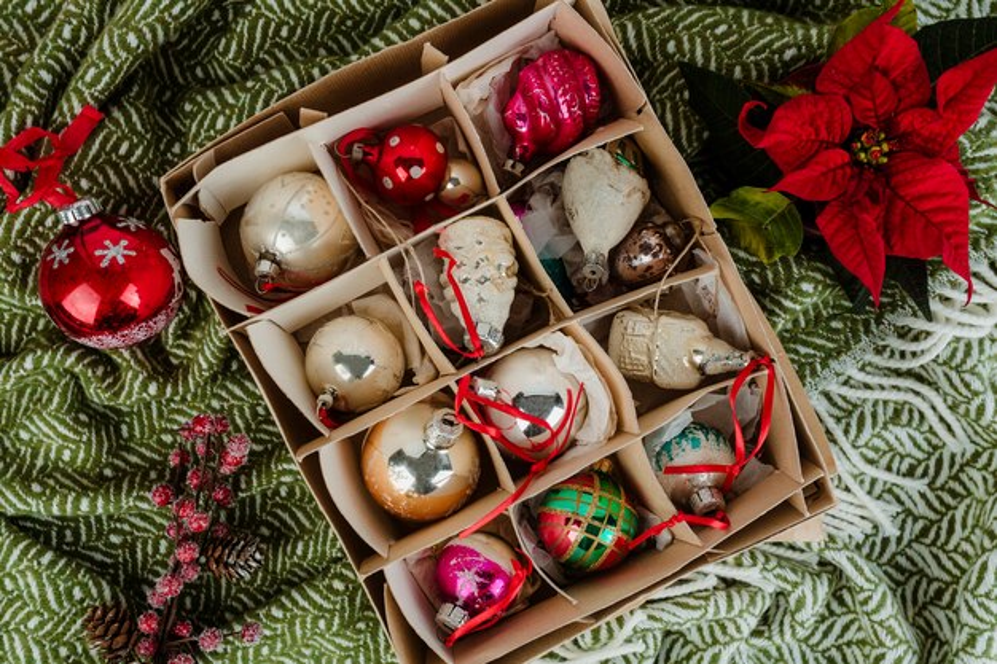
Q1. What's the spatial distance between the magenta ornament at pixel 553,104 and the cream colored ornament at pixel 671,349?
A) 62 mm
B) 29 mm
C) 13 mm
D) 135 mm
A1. D)

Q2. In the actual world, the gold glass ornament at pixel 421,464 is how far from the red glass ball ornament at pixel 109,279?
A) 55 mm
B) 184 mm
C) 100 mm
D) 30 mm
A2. B)

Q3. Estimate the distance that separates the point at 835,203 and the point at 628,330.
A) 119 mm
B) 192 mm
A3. A)

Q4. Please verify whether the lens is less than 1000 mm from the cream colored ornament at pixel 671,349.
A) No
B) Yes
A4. B)

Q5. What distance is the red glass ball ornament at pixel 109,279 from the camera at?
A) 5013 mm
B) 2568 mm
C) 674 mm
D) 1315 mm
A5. C)

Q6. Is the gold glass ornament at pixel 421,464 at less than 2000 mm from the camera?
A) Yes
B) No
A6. A)

